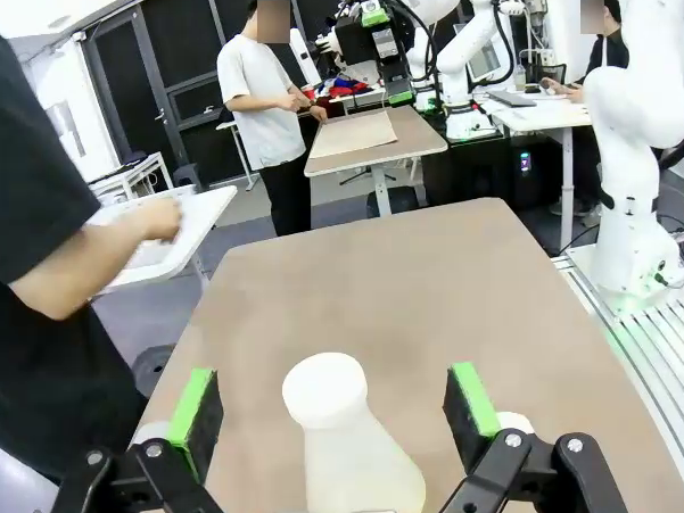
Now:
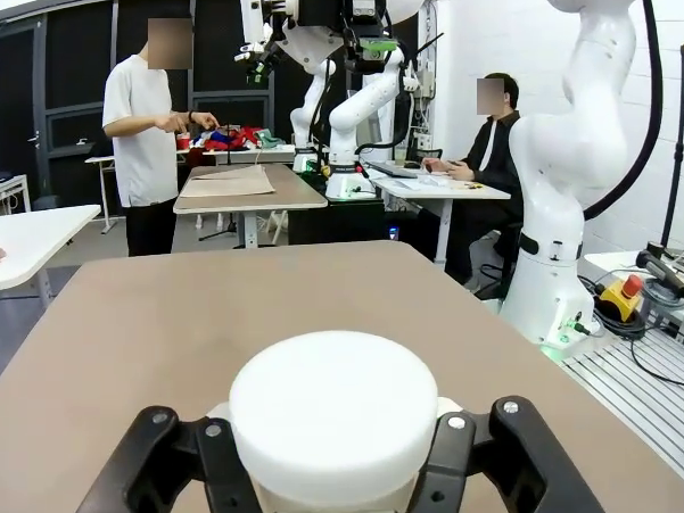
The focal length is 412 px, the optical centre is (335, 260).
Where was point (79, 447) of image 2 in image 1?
[230, 404]
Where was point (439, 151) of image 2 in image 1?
[563, 66]
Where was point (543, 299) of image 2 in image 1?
[623, 251]
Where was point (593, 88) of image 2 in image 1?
[648, 43]
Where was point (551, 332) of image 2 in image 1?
[633, 282]
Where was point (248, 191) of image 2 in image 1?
[373, 143]
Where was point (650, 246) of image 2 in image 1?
out of view
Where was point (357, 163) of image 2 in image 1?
[472, 101]
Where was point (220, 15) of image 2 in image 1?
out of view
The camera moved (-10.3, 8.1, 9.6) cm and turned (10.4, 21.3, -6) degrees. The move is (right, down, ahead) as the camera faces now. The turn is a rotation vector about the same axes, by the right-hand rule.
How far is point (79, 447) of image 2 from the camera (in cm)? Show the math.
Match in image 1: (230, 404)
Lens distortion: too large to triangulate
Depth: about 26.1 cm
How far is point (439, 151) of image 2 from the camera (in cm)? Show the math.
Match in image 1: (563, 66)
Lens distortion: too large to triangulate
Depth: about 435.9 cm
